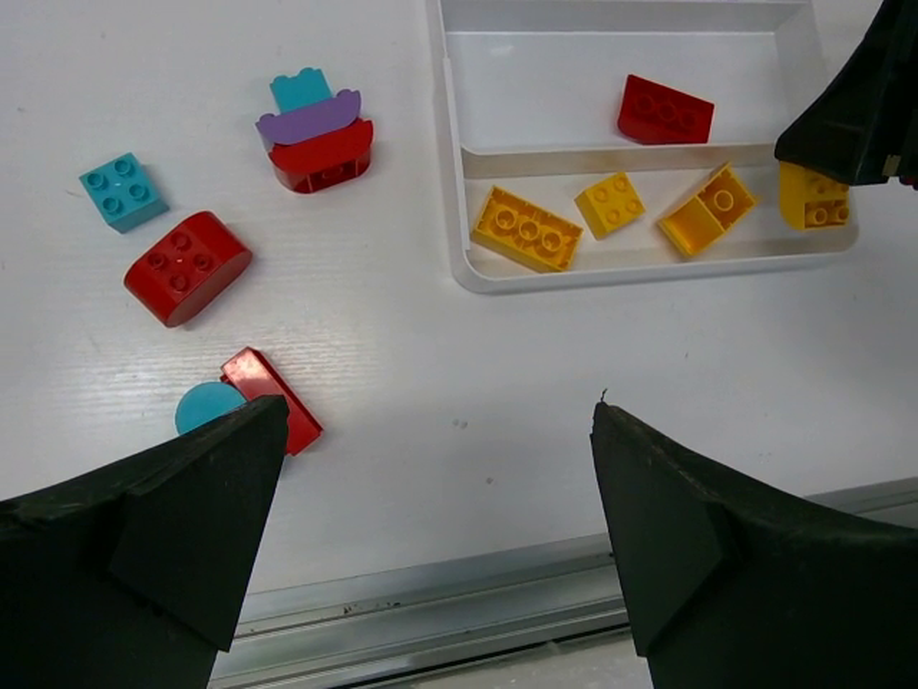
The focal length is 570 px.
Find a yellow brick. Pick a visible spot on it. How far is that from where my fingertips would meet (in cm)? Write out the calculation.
Where the fingertips would meet: at (436, 412), depth ≈ 14.9 cm
Yellow brick: at (514, 228), depth ≈ 35.8 cm
Forward = object depth - fingertip depth = 35.8 - 14.9 = 20.9 cm
Right of the fingertips ≈ 4.1 cm
Down from the fingertips ≈ -9.3 cm
Straight-line distance = √(forward² + right² + down²) = √(20.9² + 4.1² + (-9.3)²) = 23.2 cm
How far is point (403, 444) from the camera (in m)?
0.349
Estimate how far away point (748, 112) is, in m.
0.406
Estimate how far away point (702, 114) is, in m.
0.372
